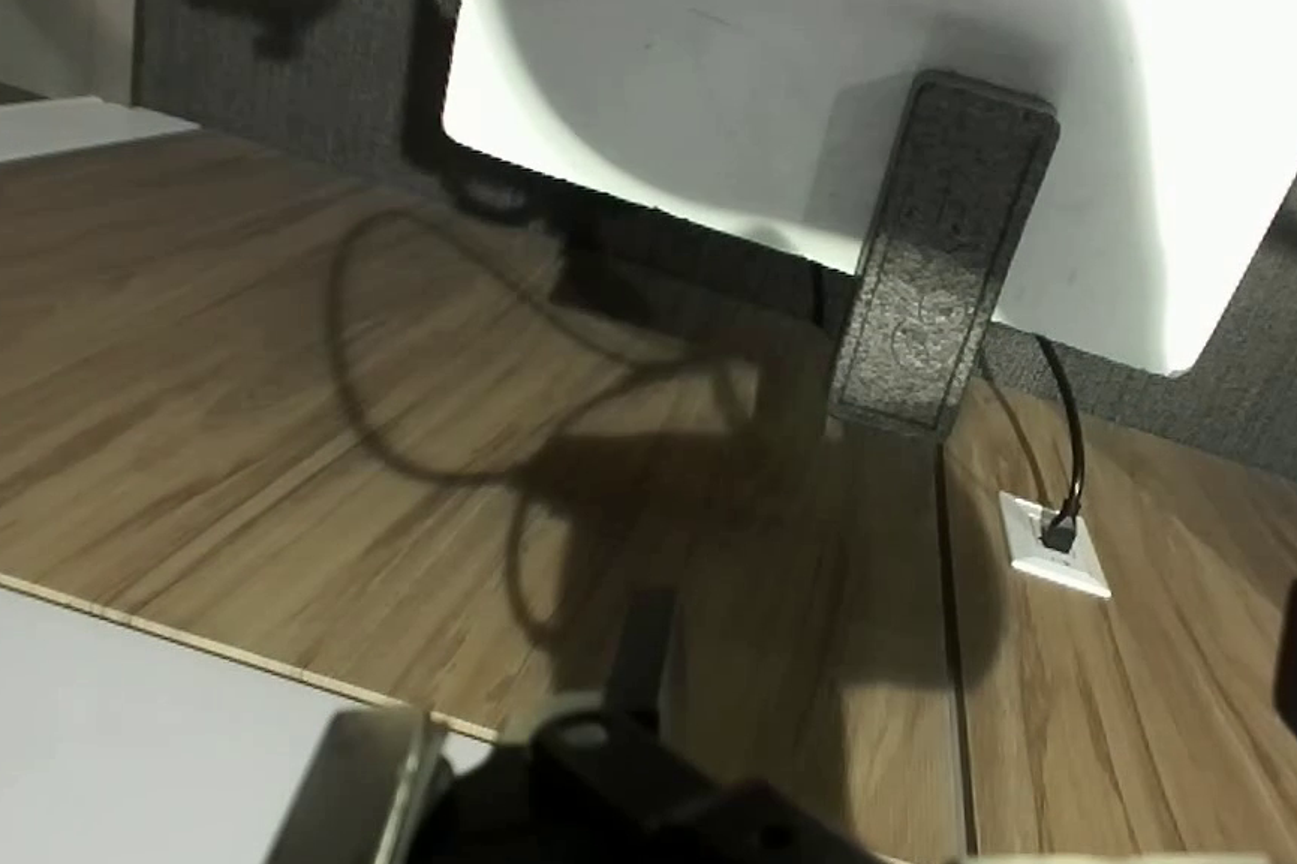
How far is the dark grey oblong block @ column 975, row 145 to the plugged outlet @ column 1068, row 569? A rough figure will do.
23 inches
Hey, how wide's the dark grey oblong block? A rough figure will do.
2 inches
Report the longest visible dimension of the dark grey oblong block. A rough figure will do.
5 inches
